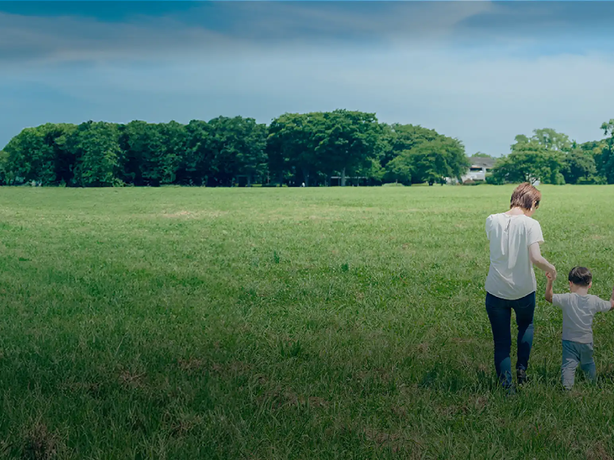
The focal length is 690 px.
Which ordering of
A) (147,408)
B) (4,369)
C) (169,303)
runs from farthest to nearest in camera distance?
(169,303), (4,369), (147,408)

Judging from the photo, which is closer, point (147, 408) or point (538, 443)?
point (538, 443)

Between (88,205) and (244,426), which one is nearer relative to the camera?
(244,426)

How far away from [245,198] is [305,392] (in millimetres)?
45865

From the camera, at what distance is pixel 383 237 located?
20292 millimetres

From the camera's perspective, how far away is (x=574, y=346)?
5.85m

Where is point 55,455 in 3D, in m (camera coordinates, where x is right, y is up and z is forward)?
(-1.69, -1.52, 4.83)

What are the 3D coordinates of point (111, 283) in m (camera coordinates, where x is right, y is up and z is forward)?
(-3.38, -0.93, 12.38)

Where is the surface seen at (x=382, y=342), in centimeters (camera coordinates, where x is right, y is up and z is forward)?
(87, -128, 788)

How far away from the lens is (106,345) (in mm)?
7821

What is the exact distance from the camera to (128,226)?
83.5 ft

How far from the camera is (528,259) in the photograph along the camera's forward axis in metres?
5.57

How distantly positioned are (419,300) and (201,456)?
622 cm

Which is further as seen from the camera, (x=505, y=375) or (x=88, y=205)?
(x=88, y=205)

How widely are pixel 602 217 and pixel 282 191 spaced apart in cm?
4623

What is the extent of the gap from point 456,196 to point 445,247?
3795cm

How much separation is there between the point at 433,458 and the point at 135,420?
2.30 m

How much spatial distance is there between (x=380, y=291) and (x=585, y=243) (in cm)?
942

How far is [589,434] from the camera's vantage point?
16.1 ft

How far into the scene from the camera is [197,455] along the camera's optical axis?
4.77 meters

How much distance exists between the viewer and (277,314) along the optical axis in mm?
9767

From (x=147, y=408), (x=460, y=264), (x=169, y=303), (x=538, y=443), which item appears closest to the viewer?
(x=538, y=443)

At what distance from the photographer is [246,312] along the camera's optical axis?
32.2 feet
